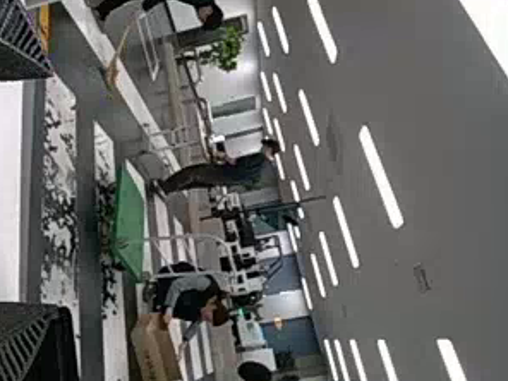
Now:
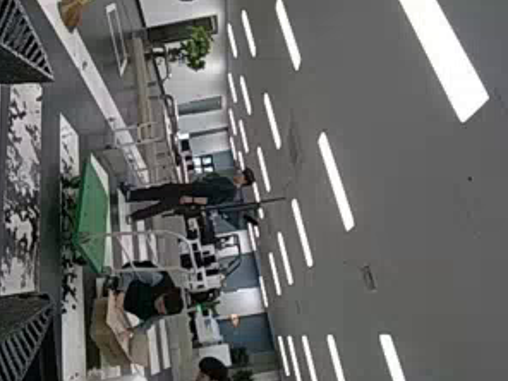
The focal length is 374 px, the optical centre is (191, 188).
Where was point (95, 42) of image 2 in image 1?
[126, 48]
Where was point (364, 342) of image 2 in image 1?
[420, 347]
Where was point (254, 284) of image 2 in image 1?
[297, 286]
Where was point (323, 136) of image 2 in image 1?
[364, 130]
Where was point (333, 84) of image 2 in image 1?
[373, 75]
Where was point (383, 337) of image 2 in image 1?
[441, 342]
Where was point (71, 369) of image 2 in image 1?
[113, 376]
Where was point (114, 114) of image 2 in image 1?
[147, 119]
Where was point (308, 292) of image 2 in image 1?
[354, 294]
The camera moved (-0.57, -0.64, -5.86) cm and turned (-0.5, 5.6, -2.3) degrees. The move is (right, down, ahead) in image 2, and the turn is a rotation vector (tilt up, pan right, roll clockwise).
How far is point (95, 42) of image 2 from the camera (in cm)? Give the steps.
In image 1: (126, 48)
Lens distortion: small
Corrected for the turn = (126, 48) rotated by (0.5, -5.6, 2.3) degrees = (93, 38)
Parallax in y = 38 − 42 = -4 px, too small to triangulate
Depth ≈ 482.8 cm
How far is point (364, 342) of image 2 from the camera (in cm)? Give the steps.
In image 1: (420, 347)
Lens distortion: small
Corrected for the turn = (420, 347) rotated by (0.5, -5.6, 2.3) degrees = (366, 343)
Parallax in x = 366 − 364 = 2 px, too small to triangulate
Depth ≈ 457.9 cm
